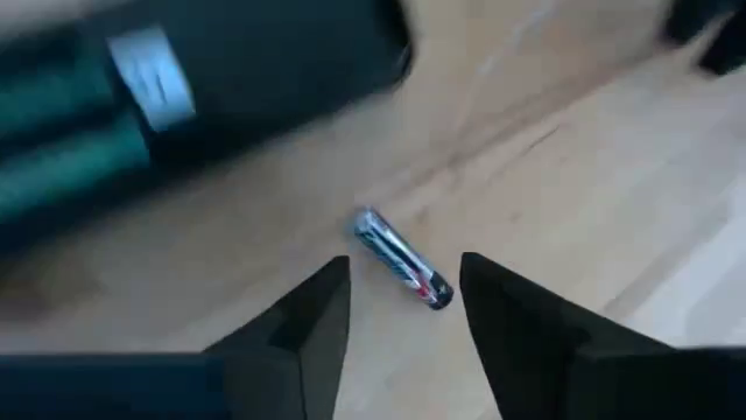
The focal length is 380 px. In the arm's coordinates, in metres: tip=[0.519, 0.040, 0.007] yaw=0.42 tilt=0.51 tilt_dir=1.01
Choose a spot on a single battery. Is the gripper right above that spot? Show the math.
Single battery: pixel (401, 274)
Going straight down, the gripper lands at: (399, 271)
Offset right in the picture ≈ 0.001 m
Offset up in the picture ≈ -0.002 m
Picture right, in the arm's axes = (cos(yaw), sin(yaw)) = (cos(0.42), sin(0.42)) = (0.913, 0.408)
Picture up, in the arm's axes = (-sin(yaw), cos(yaw)) = (-0.408, 0.913)
Move = offset right × picture right + offset up × picture up = 0.001 × (0.913, 0.408) + (-0.002) × (-0.408, 0.913) = (0.002, -0.001) m
Target = tip + move = (0.519, 0.040) + (0.002, -0.001) = (0.521, 0.039) m
Length of the move = √(0.002² + (-0.001)²) = 0.002 m
Lined up (within 0.02 m)? 0.002 < 0.02, so yes
